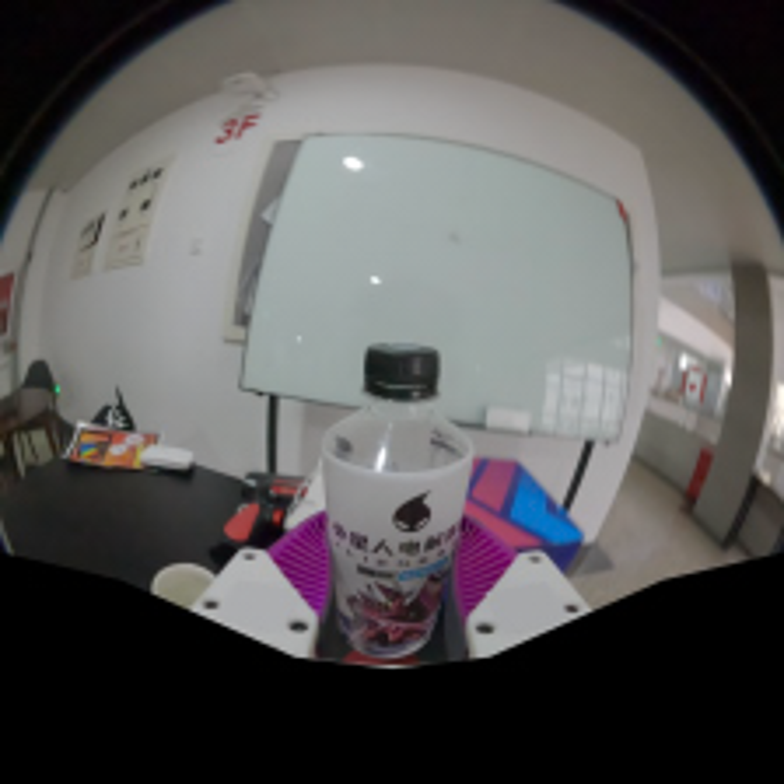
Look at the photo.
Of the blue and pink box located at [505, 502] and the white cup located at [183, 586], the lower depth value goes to the white cup.
